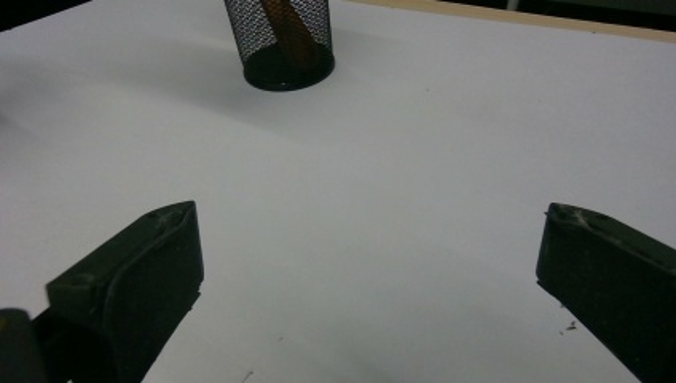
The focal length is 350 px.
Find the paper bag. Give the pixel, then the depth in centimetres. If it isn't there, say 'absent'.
absent
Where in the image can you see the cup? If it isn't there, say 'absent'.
(279,35)
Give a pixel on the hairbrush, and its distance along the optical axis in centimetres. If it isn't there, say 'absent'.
absent
